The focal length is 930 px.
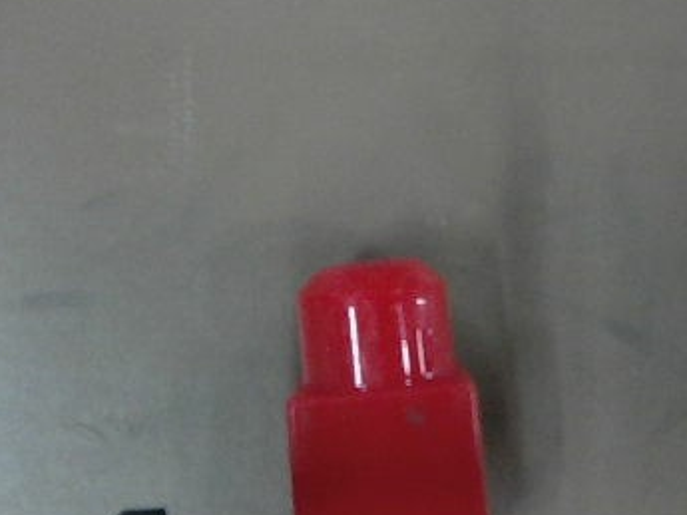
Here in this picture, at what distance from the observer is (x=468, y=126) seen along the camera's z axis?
0.181 metres

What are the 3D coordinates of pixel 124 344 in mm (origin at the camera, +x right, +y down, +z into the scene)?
(-43, 17, 185)

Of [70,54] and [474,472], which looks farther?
[70,54]

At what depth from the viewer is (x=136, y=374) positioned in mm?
185

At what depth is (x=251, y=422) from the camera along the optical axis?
18.4 cm

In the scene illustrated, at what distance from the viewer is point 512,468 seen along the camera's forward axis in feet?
0.601

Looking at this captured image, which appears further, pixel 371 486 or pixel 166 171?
pixel 166 171

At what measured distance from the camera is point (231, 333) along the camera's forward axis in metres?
0.184

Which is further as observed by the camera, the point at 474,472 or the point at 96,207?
the point at 96,207

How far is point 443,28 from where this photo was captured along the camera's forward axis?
18.1 centimetres

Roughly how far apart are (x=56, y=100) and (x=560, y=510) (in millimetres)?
127

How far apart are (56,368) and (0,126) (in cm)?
4.9

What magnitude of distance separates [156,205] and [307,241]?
3.1cm

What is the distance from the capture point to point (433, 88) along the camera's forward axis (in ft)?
0.594

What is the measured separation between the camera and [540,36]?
18.0 cm

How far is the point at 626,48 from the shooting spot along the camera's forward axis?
0.180 metres

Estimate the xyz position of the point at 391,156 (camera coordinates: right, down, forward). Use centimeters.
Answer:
(0.9, -2.0, 18.2)

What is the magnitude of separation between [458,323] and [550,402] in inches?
0.93

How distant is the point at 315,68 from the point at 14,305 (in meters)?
0.075

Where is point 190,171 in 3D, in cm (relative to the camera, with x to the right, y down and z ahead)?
(-3.0, -1.7, 18.3)

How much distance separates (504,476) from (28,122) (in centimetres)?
11.7
